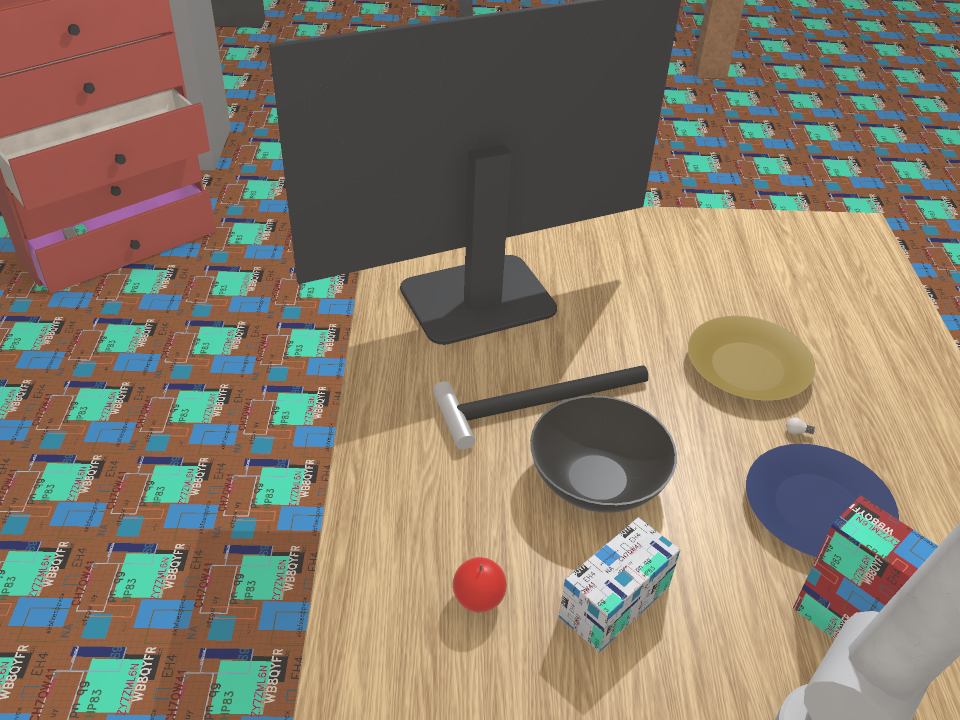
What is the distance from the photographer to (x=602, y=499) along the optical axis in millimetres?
1226

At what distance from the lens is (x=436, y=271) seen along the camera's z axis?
5.121ft

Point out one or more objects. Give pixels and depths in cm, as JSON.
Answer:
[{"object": "hammer", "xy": [525, 399], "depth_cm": 133.1}, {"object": "box", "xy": [860, 566], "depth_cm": 100.8}]

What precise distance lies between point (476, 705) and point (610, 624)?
6.69 inches

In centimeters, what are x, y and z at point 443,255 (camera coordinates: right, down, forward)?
(-6.2, -17.8, 161.1)

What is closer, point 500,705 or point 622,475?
point 500,705

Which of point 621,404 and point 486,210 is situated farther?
point 486,210

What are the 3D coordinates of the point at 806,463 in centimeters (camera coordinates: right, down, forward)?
(44.2, 14.0, 127.8)

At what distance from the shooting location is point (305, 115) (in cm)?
119.0

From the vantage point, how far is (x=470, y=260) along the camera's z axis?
56.30 inches

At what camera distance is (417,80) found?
122.2 centimetres

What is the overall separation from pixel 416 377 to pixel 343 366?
1.099m

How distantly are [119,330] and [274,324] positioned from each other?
40.8 cm

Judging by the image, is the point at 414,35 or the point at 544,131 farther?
the point at 544,131

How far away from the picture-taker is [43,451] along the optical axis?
220.3 centimetres

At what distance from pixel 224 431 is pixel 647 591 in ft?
4.737

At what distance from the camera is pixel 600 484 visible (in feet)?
4.082

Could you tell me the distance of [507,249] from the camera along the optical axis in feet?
5.351
